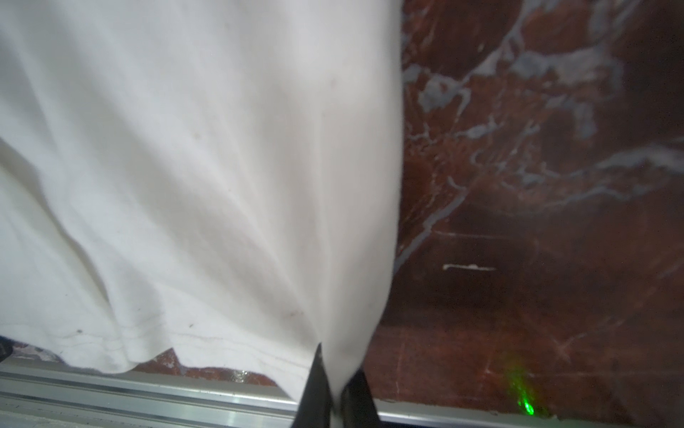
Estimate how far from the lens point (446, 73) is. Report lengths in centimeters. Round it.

About 6 cm

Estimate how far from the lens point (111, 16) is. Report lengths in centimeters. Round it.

About 6 cm

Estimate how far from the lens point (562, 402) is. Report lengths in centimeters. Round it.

About 11 cm

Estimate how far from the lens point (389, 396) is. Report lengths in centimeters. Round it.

About 13 cm

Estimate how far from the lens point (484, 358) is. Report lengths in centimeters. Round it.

About 11 cm

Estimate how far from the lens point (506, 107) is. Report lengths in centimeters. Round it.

About 6 cm

